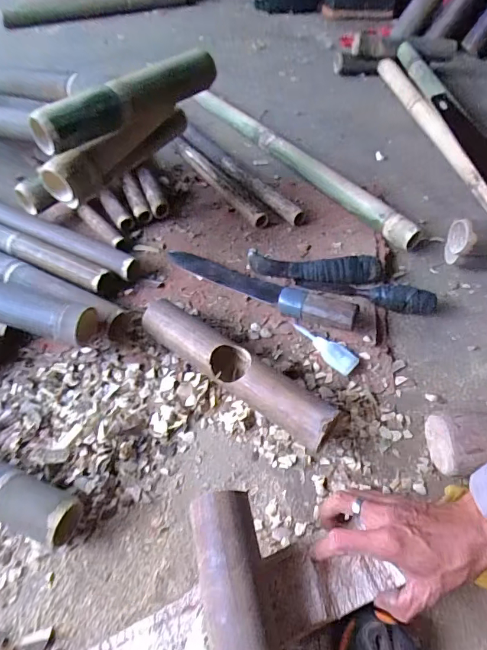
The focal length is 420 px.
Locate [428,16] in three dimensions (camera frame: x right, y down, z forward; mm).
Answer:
(462, -767, 1052)

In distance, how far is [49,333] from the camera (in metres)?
0.503

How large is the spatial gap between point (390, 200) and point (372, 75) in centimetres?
54.0

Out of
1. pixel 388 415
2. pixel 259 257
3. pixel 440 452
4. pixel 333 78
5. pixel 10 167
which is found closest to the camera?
pixel 440 452

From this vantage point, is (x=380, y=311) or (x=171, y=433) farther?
(x=380, y=311)

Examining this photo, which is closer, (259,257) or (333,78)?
(259,257)

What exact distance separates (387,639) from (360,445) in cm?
18.7

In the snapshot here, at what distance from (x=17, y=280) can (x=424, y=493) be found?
1.860 feet

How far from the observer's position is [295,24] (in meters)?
1.402

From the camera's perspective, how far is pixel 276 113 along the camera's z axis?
1.008m

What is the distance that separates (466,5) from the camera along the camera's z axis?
1.089m

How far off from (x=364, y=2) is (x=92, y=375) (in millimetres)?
1583

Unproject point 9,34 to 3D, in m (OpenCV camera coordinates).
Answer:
(-0.771, -0.958, 1.391)

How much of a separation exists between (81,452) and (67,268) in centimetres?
27.9

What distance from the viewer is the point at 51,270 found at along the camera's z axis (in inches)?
24.57

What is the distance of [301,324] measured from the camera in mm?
590

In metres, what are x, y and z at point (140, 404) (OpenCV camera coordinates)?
(-0.125, 0.096, 0.515)

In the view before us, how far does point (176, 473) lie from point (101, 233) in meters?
0.406

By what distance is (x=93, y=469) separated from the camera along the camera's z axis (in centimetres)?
45.9

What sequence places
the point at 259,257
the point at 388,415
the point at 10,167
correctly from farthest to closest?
the point at 10,167 → the point at 259,257 → the point at 388,415

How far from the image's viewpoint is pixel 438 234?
733mm

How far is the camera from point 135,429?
0.491m

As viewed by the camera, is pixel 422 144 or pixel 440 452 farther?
pixel 422 144
